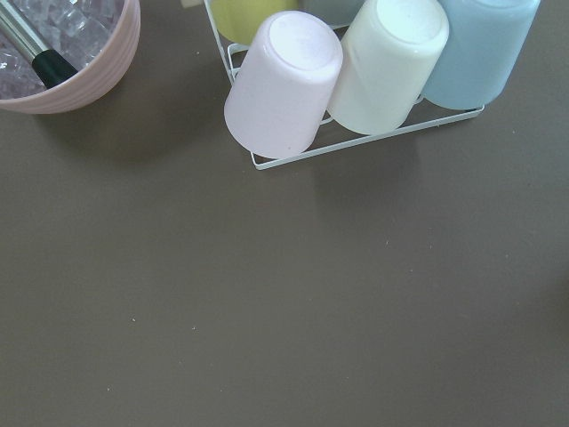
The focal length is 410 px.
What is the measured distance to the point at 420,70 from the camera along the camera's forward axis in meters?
0.266

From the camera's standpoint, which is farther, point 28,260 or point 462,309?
point 28,260

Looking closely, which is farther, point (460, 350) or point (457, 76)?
point (460, 350)

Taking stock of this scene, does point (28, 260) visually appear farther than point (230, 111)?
Yes

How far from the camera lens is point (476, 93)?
0.303 meters

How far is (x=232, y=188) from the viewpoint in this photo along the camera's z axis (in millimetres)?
404

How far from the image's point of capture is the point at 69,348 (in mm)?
386

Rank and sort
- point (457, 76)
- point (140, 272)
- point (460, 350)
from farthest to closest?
point (140, 272) → point (460, 350) → point (457, 76)

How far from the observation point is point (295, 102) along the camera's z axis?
10.48 inches

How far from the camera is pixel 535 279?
0.376 m

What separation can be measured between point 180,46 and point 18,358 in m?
0.344

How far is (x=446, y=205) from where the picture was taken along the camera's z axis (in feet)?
1.283

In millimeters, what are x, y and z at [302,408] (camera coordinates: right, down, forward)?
(16, 171, 368)

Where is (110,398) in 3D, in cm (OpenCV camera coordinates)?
(-15.9, 16.6, 37.7)

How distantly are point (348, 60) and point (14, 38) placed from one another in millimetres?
284

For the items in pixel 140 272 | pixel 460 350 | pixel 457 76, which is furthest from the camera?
pixel 140 272

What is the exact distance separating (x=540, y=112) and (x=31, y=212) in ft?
1.671

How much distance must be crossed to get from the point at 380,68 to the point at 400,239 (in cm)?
17.6

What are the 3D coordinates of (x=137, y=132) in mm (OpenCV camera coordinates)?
(-149, -85, 418)

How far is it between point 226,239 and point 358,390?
0.182 meters

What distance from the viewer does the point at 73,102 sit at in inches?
14.49

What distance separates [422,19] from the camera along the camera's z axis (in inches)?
10.08

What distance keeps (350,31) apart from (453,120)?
0.181 metres
